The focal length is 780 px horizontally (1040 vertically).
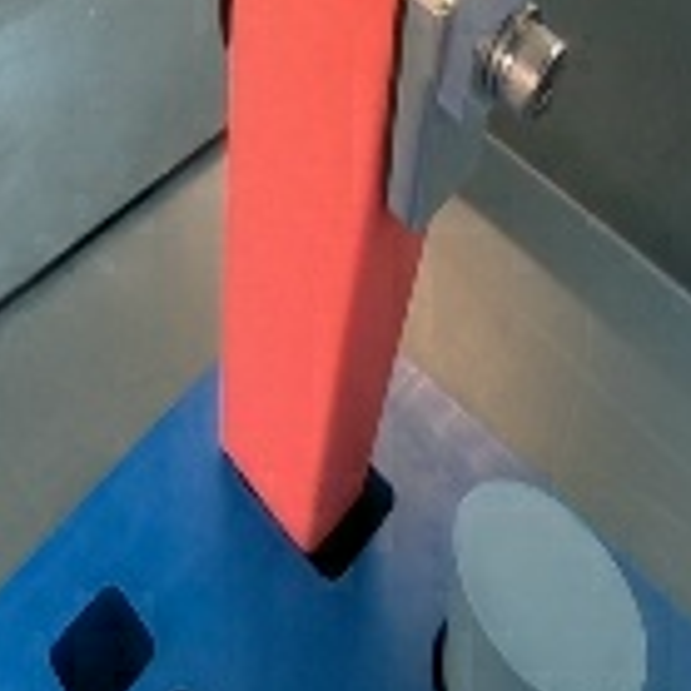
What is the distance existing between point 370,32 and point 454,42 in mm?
15

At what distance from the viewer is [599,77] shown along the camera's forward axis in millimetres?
324

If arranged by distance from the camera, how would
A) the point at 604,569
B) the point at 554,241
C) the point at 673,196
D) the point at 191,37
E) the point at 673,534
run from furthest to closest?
the point at 191,37 → the point at 554,241 → the point at 673,196 → the point at 673,534 → the point at 604,569

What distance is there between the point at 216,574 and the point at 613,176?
21.2 cm

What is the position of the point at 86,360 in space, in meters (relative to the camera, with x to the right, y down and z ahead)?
(-0.109, 0.005, 0.322)

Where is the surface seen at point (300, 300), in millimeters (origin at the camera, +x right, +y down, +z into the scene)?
(-10, -7, 167)

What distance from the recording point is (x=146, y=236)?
0.353m

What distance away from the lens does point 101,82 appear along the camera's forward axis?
35.4cm

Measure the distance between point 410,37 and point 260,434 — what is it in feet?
0.390

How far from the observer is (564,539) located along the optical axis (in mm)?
169

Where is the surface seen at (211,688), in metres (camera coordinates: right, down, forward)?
(-0.035, 0.067, 0.208)

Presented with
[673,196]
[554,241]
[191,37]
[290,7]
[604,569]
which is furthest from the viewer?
[191,37]

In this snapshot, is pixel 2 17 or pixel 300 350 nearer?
pixel 300 350

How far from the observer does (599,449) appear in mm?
293

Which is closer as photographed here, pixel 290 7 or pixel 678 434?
pixel 290 7

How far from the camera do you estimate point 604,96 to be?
1.067 feet

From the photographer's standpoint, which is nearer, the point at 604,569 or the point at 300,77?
the point at 300,77

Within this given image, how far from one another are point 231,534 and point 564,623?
10.2 centimetres

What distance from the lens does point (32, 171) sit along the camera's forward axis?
34.0 cm

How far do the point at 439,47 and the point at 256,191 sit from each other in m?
0.061

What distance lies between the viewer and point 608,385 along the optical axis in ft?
0.999

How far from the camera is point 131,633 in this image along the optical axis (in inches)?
9.23
